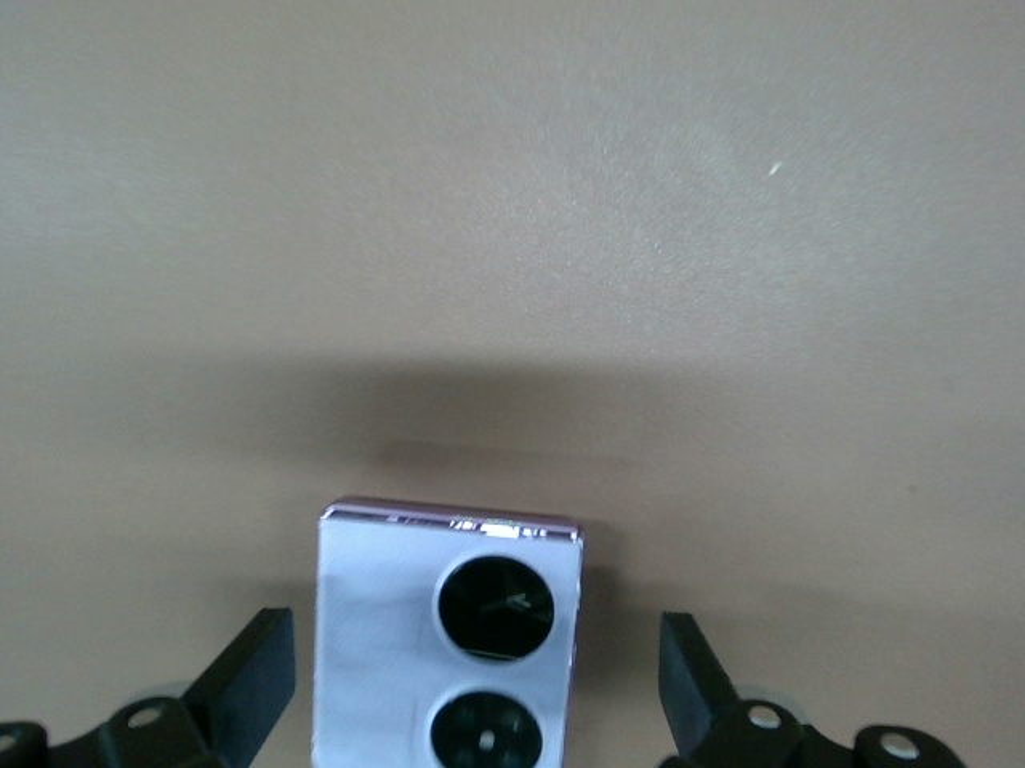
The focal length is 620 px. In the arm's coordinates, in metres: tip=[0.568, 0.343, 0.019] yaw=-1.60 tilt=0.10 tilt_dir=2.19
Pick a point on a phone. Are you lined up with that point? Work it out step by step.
Phone: pixel (446, 604)
Going straight down, the gripper lands at: (482, 613)
Error right in the image ≈ -0.010 m
Error up in the image ≈ 0.003 m
Image right, in the arm's axes = (cos(yaw), sin(yaw)) = (cos(-1.60), sin(-1.60)) = (-0.029, -1.000)
Image up, in the arm's axes = (-sin(yaw), cos(yaw)) = (1.000, -0.029)
Move = error right × image right + error up × image up = -0.010 × (-0.029, -1.000) + 0.003 × (1.000, -0.029) = (0.003, 0.010) m
Goal = tip + move = (0.568, 0.343) + (0.003, 0.010) = (0.571, 0.353) m
Distance to move = √(0.003² + 0.010²) = 0.010 m
Lined up (within 0.02 m)? 0.010 < 0.02, so yes
